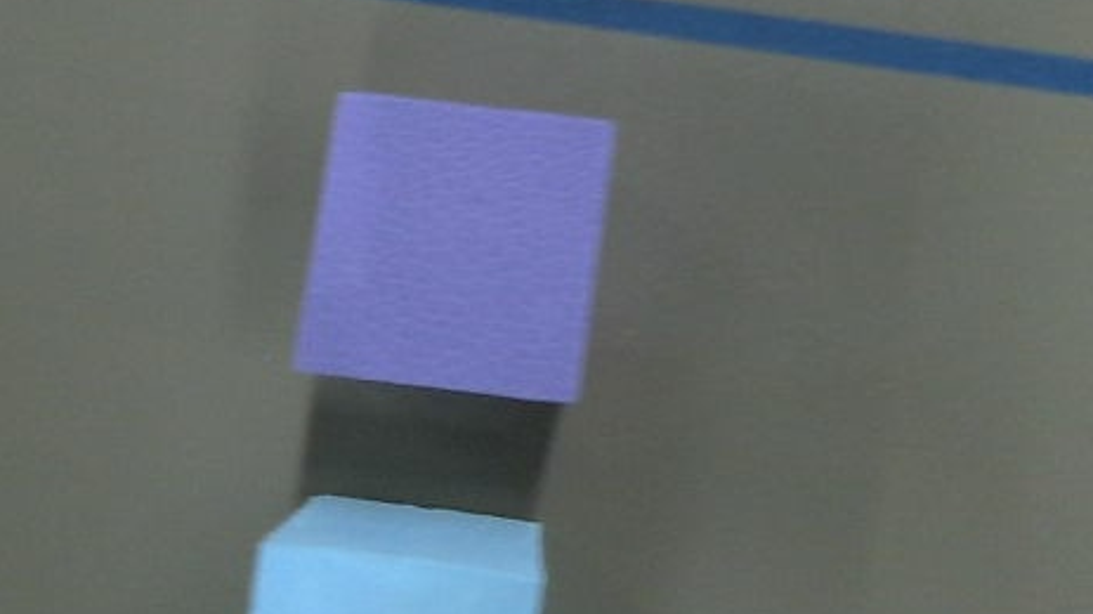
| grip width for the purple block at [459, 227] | 6.1 cm |
